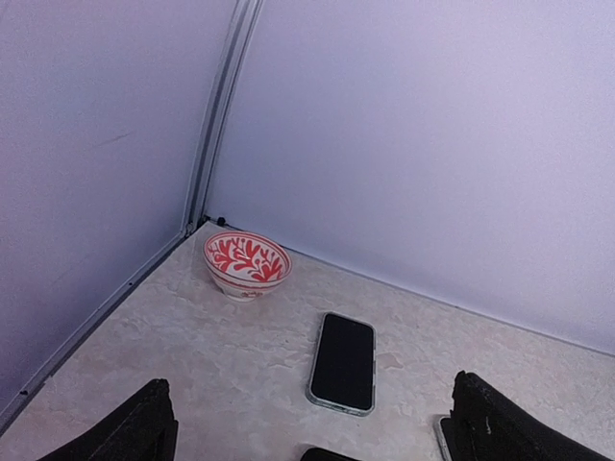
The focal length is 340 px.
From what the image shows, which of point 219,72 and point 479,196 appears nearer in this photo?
point 219,72

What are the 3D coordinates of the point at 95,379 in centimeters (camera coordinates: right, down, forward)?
(-19.8, 13.8, 25.1)

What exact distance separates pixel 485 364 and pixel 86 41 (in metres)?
0.641

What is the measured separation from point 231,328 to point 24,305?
23.2 cm

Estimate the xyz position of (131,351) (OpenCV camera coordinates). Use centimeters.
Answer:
(-18.1, 12.2, 29.9)

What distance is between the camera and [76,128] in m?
0.245

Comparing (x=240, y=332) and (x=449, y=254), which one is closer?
(x=240, y=332)

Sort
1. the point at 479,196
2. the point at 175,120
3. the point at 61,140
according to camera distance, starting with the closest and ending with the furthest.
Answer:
the point at 61,140, the point at 175,120, the point at 479,196

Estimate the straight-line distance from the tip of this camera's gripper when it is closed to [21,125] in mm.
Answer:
264

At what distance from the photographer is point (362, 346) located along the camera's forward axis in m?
0.407

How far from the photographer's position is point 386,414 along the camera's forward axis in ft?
1.082

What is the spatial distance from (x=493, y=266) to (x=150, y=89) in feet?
2.084

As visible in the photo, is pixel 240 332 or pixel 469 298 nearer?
pixel 240 332

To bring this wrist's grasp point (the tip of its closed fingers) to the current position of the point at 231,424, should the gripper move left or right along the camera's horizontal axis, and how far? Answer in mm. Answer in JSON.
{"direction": "left", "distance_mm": 71}

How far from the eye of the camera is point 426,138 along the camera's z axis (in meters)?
0.519

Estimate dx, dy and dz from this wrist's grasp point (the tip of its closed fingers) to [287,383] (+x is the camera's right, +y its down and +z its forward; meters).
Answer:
(-0.023, 0.110, 0.239)

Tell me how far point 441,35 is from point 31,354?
69.2cm

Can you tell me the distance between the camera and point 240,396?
0.989 feet

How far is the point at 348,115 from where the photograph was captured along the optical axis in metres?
0.522

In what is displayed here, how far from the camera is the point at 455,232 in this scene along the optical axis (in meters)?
0.573

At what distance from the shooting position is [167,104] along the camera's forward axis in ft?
1.283

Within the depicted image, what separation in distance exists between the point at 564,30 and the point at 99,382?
2.696 feet

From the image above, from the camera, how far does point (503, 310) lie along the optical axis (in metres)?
0.620

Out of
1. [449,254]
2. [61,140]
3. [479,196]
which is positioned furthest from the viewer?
[449,254]

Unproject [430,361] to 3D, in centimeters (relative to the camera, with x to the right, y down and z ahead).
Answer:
(17.1, 18.3, 43.2)

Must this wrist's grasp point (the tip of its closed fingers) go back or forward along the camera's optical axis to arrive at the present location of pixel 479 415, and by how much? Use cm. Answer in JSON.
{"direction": "back", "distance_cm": 2.0}

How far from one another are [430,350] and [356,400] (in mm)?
184
